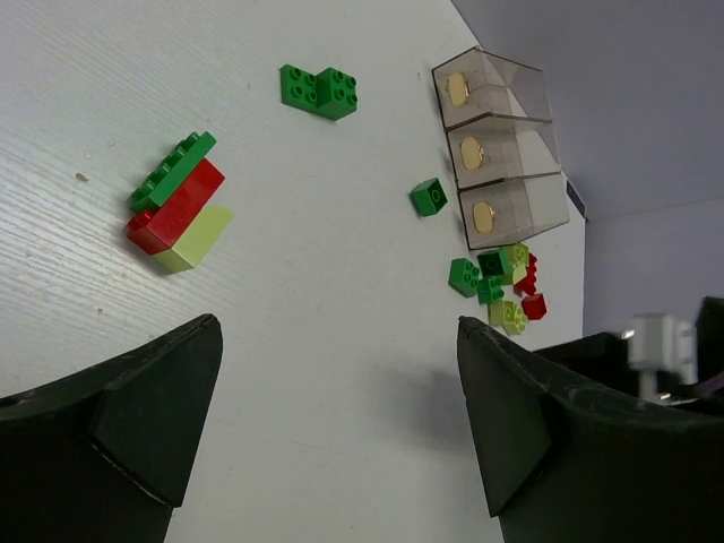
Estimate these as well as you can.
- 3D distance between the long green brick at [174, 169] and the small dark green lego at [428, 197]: 28.8 cm
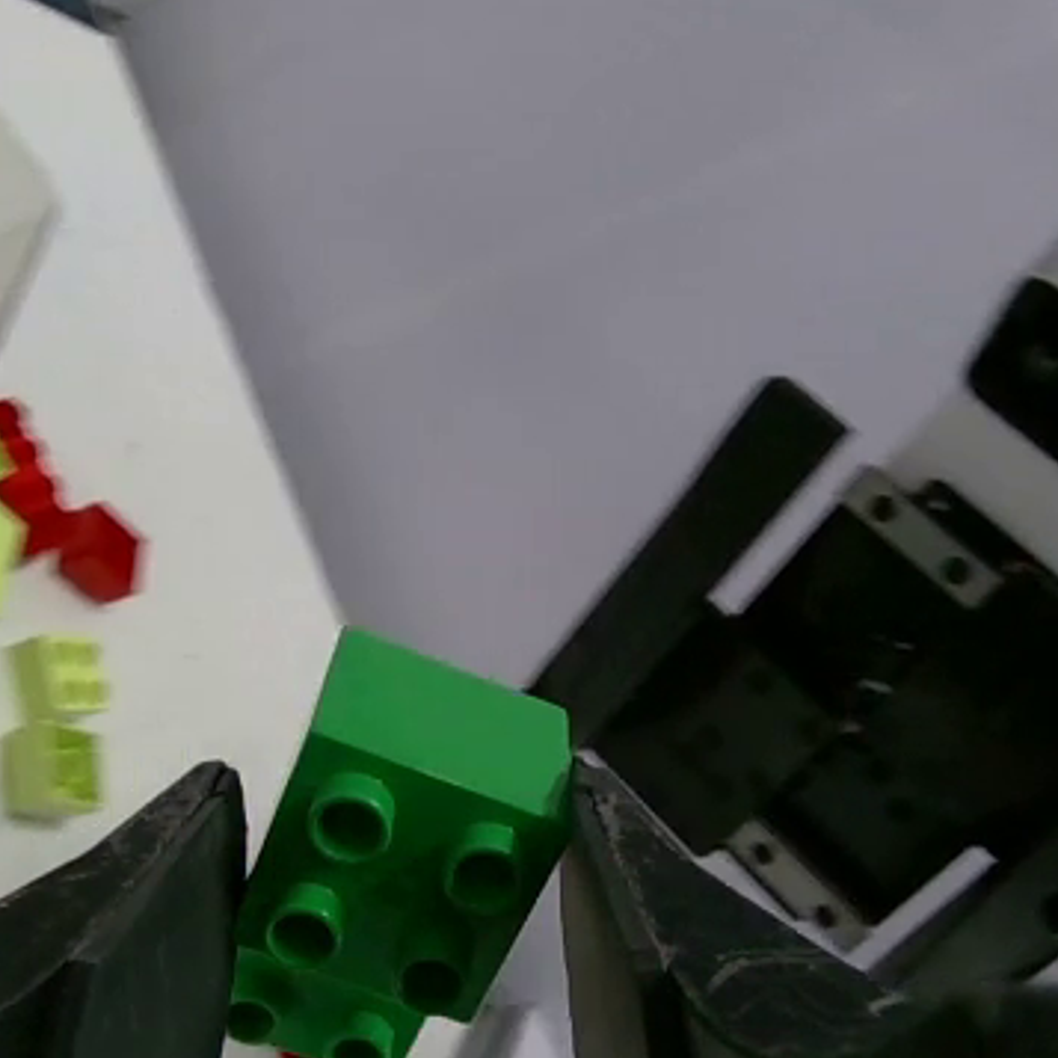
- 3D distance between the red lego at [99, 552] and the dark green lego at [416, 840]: 40.8 cm
